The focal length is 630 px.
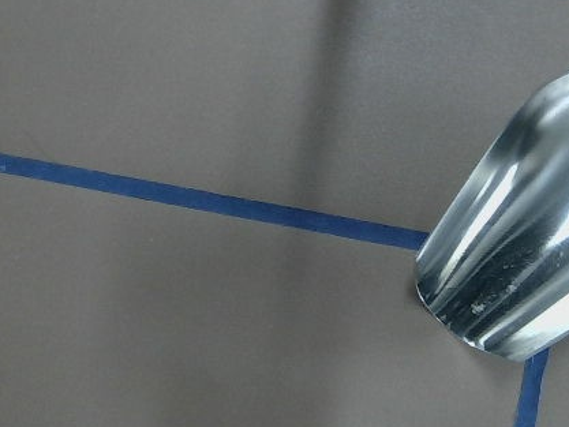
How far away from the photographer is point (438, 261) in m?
0.293

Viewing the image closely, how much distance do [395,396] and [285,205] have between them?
111 millimetres

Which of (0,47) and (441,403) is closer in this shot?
(441,403)

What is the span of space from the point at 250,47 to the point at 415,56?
0.084 meters

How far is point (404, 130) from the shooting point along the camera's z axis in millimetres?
317

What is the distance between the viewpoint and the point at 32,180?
1.115ft

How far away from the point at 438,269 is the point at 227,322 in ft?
0.361

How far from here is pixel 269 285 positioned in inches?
12.65

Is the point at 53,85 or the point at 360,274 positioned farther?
the point at 53,85

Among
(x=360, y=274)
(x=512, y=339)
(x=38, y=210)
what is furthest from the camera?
(x=38, y=210)

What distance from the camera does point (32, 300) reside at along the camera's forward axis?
0.336m

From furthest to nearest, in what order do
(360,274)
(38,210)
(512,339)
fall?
(38,210) → (360,274) → (512,339)

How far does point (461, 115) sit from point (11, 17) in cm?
24.2

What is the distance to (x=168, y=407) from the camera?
1.065 feet

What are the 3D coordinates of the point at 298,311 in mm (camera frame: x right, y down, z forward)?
(7, 50, 319)

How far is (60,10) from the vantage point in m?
0.343

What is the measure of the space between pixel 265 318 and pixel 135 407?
0.082 m

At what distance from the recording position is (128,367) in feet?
1.077

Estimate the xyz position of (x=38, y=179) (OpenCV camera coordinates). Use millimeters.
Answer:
(-129, -18, 339)

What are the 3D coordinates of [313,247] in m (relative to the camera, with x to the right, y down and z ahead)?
(0.015, 0.017, 0.320)

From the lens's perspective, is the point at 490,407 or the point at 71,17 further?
the point at 71,17

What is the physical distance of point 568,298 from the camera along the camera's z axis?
0.281 m

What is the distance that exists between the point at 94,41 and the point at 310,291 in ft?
0.566
